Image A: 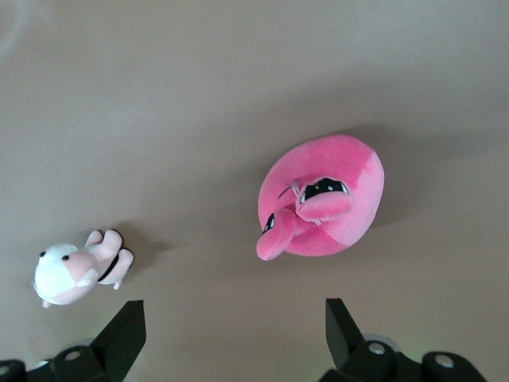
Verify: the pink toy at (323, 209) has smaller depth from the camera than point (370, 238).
Yes.

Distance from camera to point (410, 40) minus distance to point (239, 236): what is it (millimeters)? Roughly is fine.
Approx. -207 millimeters.

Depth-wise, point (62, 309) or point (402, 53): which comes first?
Point (402, 53).

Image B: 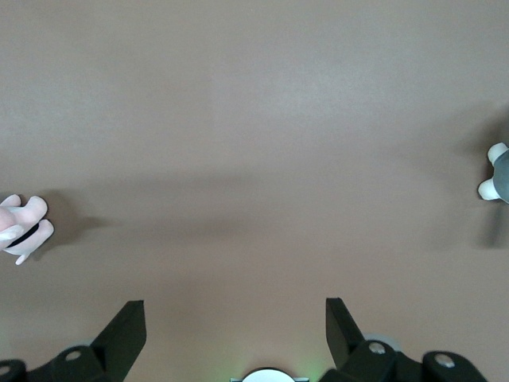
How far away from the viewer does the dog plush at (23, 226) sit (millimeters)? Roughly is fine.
Approx. 560 millimeters.

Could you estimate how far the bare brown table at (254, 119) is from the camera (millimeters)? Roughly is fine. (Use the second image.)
Approx. 598 millimeters.

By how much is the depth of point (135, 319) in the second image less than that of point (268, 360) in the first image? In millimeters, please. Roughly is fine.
564 millimeters.

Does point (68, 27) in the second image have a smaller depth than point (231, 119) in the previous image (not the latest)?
No.

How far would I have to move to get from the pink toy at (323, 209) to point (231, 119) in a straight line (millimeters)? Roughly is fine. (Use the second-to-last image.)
Approx. 256 millimeters.

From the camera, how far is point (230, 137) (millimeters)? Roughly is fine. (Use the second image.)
Approx. 607 millimeters.

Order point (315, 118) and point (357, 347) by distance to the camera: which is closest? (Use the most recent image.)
Point (357, 347).

